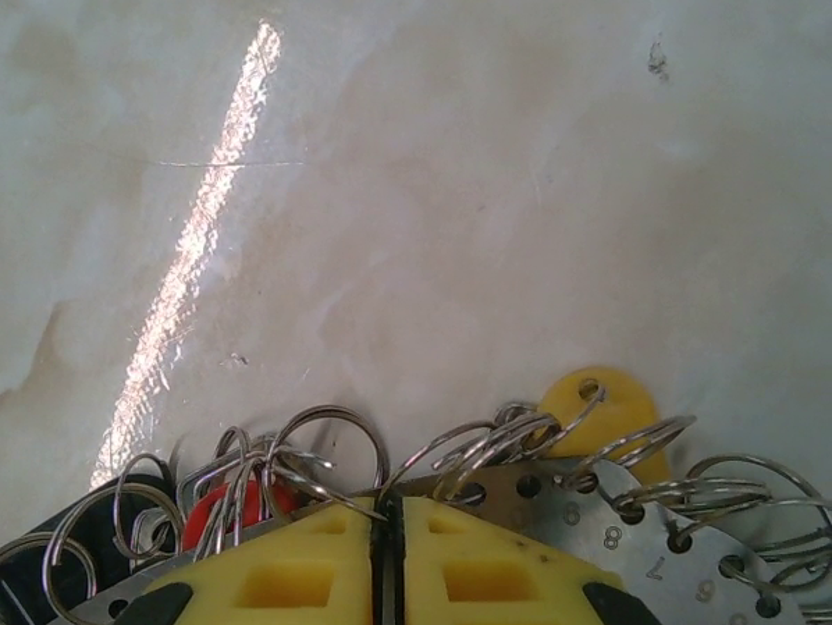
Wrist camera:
If the camera pans left, does the red tag at pixel (201, 515) leave the frame earlier or later than whatever is at the centre right now?
a. earlier
b. later
b
Which word wrongly describes where the red tag at pixel (201, 515) is relative to the yellow tag at pixel (596, 405), right or left?
a. right
b. left
a
Viewing this photo on a small screen that starts at the top and scrolls down, which of the red tag at pixel (201, 515) or the yellow tag at pixel (596, 405) comes into view first?
a. the yellow tag
b. the red tag
a
